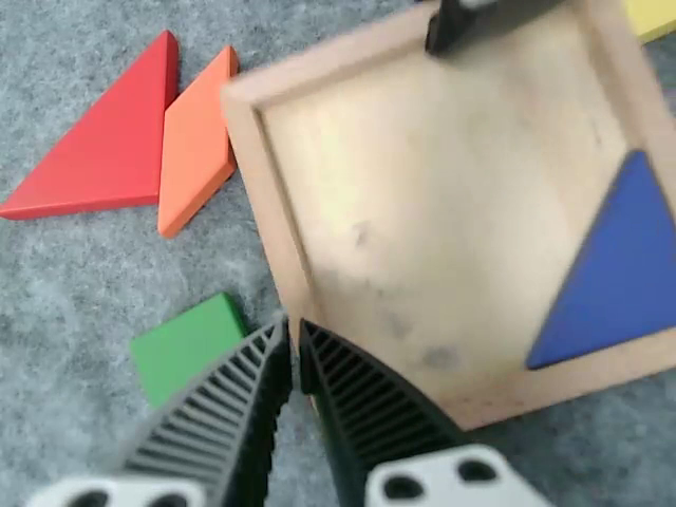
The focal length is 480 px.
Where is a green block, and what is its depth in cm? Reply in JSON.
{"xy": [172, 353], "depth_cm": 14.7}
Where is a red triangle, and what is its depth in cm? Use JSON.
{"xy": [104, 166], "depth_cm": 17.0}
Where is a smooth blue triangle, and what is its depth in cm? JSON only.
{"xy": [616, 298], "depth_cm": 13.1}
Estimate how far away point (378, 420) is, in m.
0.09
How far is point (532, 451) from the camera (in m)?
0.13
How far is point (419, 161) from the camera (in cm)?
15.1
